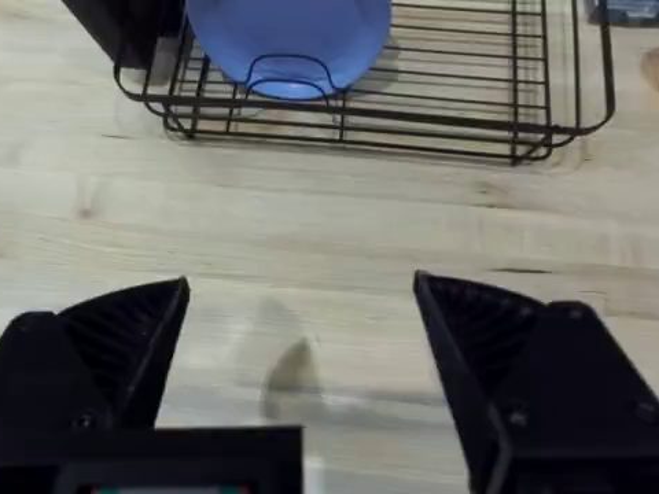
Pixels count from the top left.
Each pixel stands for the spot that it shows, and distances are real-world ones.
Kindly provide the distance between pixel (544, 284) and pixel (456, 109).
Answer:
18.9 cm.
How far away does pixel (460, 88) sit from the point where this was shot?
Answer:
51.6 cm.
Kindly provide the distance between pixel (275, 286) and pixel (569, 213).
Answer:
28.1 cm.
